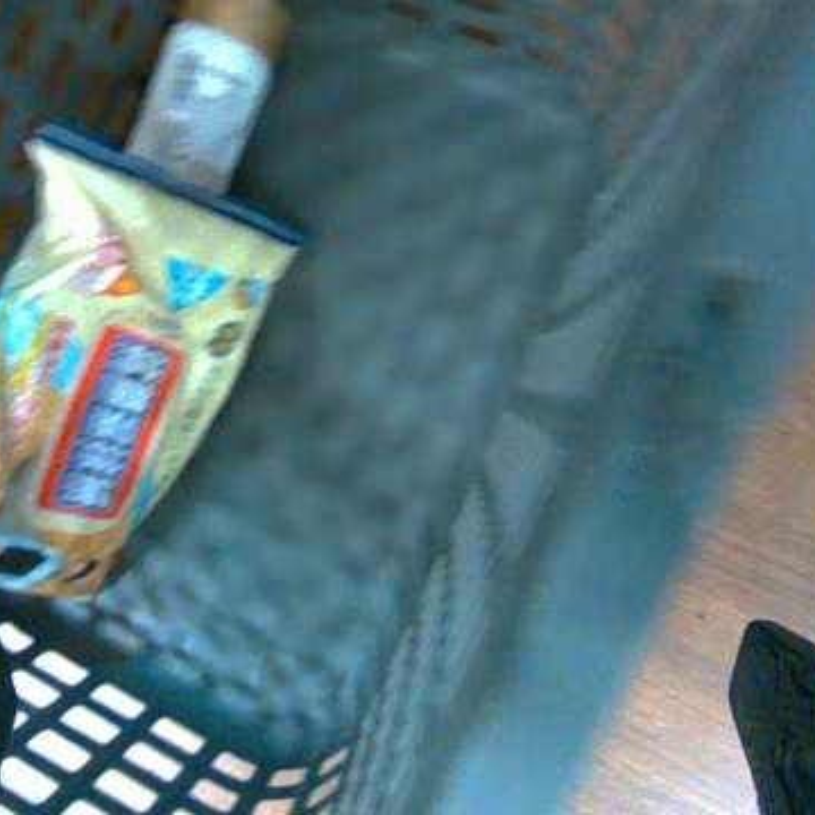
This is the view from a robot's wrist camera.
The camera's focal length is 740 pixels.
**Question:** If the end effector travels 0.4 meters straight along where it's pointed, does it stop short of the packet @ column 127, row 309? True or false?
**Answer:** false

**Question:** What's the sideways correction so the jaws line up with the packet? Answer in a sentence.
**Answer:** I'd say 0.104 meters left.

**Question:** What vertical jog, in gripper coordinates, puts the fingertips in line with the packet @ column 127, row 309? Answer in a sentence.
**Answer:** You'd move 0.024 meters down.

